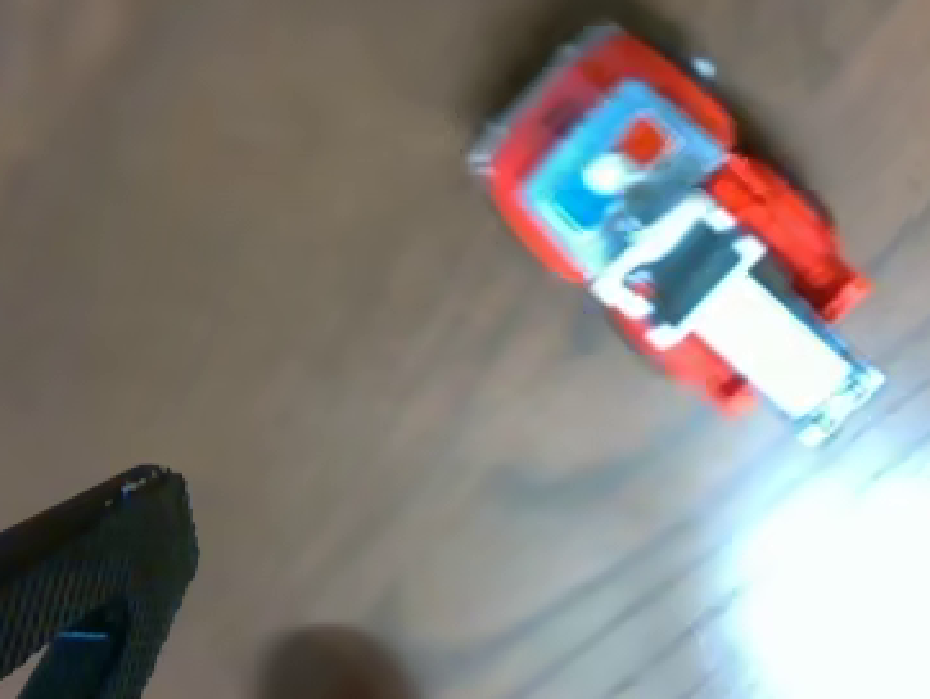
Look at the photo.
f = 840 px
1. What's the forward offset of the red toy from the fingertips along the tool axis?
93mm
2. Is the target, the red toy, left or right of where the fingers are?
Right
